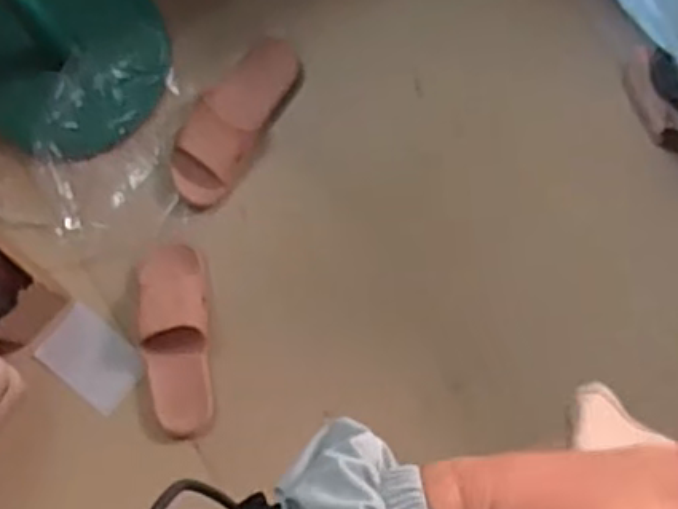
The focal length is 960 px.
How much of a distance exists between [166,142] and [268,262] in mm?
229

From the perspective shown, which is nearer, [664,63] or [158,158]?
[664,63]

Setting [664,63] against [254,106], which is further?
[254,106]

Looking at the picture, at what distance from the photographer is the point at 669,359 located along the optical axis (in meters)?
1.312

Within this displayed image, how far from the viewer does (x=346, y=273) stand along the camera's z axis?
53.26 inches

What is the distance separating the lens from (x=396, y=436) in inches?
51.46

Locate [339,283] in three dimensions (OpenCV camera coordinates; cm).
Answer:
(0.0, 4.1, 134.7)

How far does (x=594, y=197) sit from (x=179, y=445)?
687 mm

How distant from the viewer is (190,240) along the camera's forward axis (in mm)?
1332

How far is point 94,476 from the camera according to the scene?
134.5 cm

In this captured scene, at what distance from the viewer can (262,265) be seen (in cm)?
132.6

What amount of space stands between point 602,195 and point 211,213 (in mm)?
563

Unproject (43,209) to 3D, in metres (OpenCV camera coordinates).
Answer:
(-0.416, -0.062, 1.362)

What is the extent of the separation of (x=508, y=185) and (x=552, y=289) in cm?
17.1

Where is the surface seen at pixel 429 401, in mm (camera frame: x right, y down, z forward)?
(126, 203, 1326)

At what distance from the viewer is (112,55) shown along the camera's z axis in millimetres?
1354

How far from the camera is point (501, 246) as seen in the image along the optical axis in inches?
54.74

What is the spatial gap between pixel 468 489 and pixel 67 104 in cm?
111.0

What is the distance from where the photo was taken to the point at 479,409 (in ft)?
4.354

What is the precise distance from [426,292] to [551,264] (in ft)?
0.600

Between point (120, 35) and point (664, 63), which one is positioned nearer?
point (664, 63)
